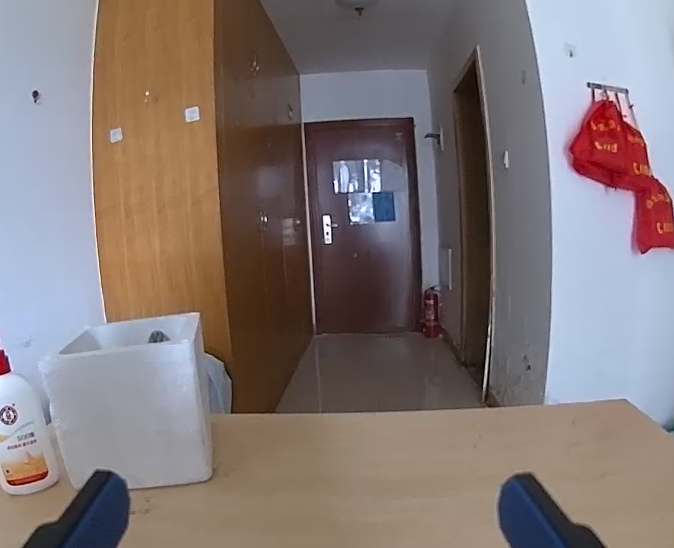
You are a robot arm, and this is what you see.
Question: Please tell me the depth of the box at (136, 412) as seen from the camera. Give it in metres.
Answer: It's about 0.405 m away.

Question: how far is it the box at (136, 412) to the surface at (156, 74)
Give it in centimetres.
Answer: Estimated: 168.9 cm.

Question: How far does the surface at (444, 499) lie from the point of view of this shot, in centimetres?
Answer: 38.6 cm, roughly.

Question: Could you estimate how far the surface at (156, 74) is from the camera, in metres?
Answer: Looks like 1.659 m.

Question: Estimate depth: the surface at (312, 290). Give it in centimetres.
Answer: 418.8 cm from the camera.

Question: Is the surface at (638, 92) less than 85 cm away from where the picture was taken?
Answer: No

